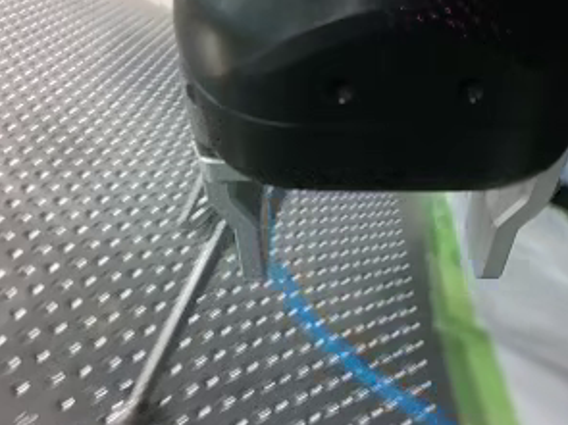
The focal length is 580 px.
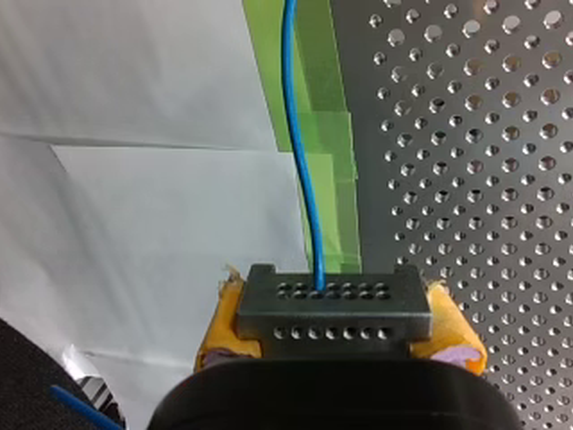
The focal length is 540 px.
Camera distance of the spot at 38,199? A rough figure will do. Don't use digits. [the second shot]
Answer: Four hundred sixty-nine millimetres
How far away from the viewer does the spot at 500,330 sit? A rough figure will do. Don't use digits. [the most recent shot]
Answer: Three hundred seventy-nine millimetres
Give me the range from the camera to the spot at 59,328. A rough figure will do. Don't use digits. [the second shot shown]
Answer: Five hundred seventy-seven millimetres
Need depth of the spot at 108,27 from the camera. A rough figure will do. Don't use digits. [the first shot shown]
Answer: Six hundred sixty millimetres
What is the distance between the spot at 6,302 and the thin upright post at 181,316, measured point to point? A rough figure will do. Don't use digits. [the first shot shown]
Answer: One hundred four millimetres
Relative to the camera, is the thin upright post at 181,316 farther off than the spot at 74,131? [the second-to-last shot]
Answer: No
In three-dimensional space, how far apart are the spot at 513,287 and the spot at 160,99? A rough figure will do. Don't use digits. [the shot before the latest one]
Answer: Three hundred ninety-seven millimetres
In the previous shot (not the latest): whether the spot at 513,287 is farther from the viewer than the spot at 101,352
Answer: Yes
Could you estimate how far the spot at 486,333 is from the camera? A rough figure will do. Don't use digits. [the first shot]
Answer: Four hundred sixty-eight millimetres
